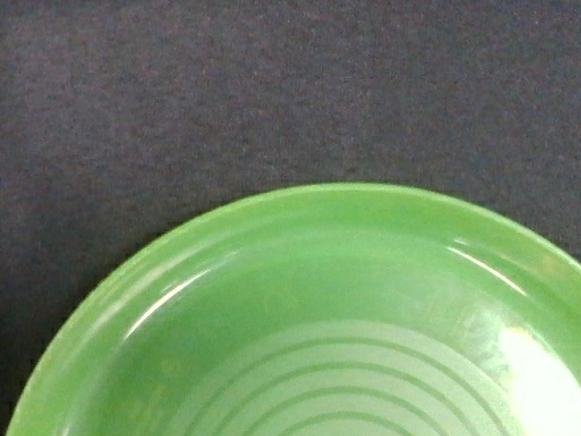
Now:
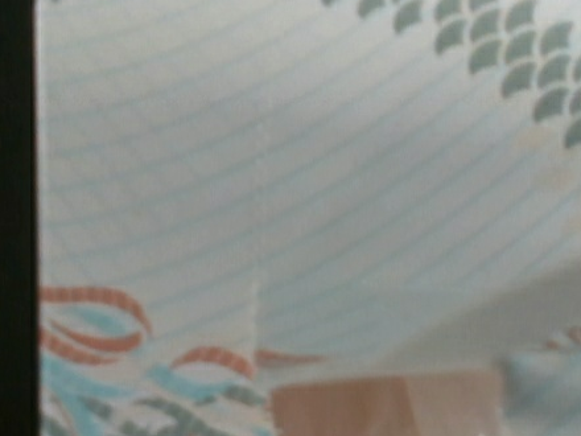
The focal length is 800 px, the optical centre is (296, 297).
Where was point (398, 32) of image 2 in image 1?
out of view
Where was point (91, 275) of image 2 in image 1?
out of view
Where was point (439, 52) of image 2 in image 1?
out of view
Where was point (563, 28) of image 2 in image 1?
out of view
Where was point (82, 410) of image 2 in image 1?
out of view
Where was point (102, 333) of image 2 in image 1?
out of view
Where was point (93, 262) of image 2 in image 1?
out of view
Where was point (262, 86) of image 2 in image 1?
out of view
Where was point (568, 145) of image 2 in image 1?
out of view
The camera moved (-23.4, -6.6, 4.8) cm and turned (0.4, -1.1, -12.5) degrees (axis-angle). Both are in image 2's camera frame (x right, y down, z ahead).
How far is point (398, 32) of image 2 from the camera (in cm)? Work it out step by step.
Match in image 1: out of view, so can't triangulate
Estimated depth ~ 9.5 cm
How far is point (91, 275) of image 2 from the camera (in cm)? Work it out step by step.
Match in image 1: out of view, so can't triangulate
Estimated depth ~ 9.7 cm
